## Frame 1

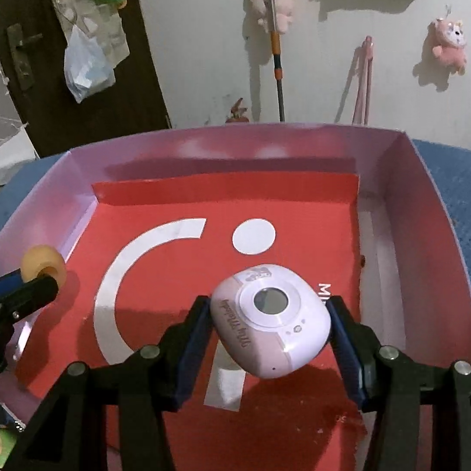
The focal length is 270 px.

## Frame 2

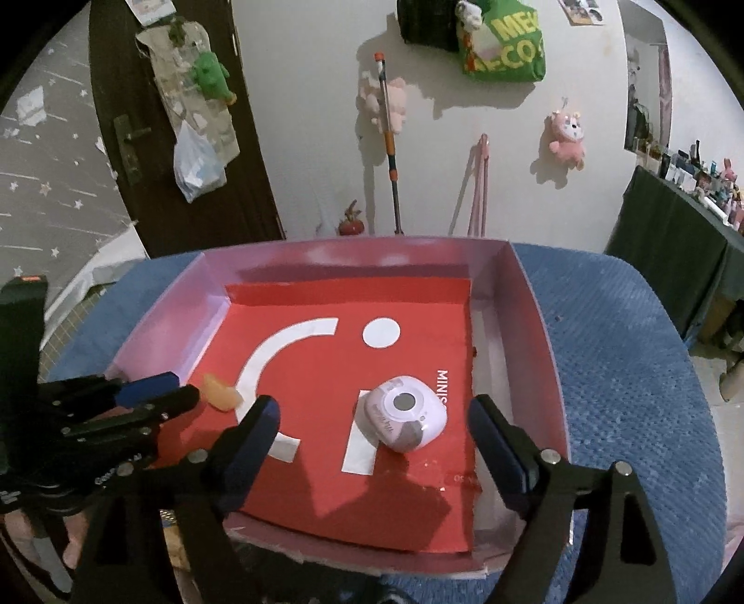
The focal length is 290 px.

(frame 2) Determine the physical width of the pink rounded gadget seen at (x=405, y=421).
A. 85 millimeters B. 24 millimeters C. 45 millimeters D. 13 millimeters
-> C
